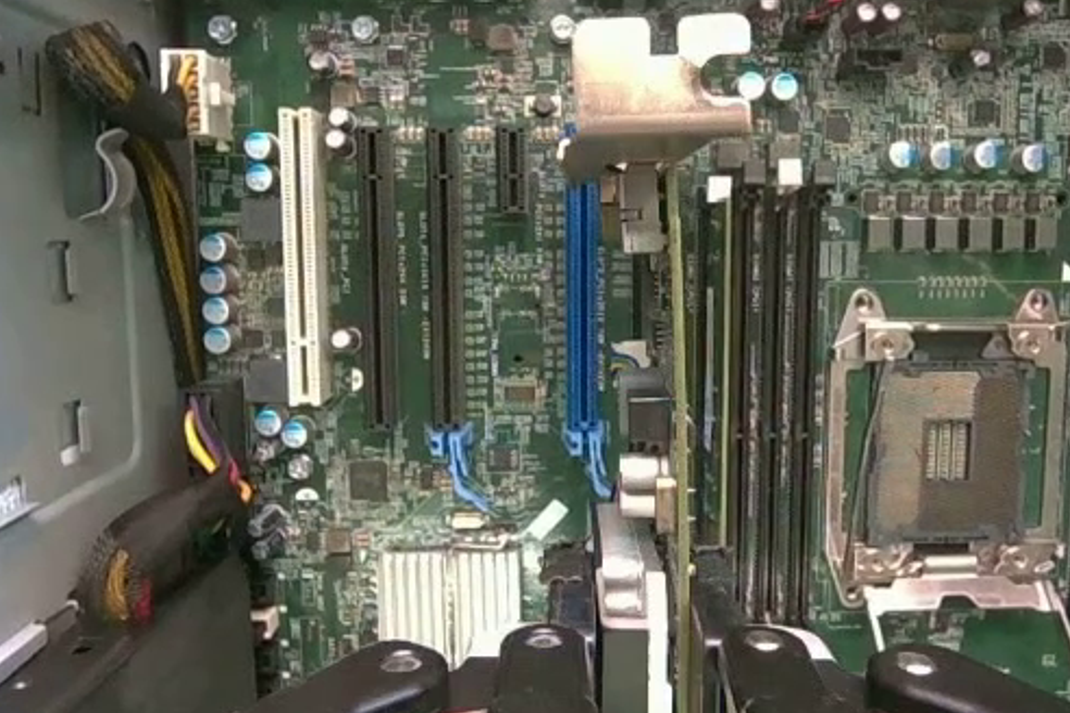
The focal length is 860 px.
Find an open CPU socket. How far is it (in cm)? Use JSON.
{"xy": [944, 440], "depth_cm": 26.9}
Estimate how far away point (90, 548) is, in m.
0.21
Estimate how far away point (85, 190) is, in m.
0.21
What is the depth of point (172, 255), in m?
0.24
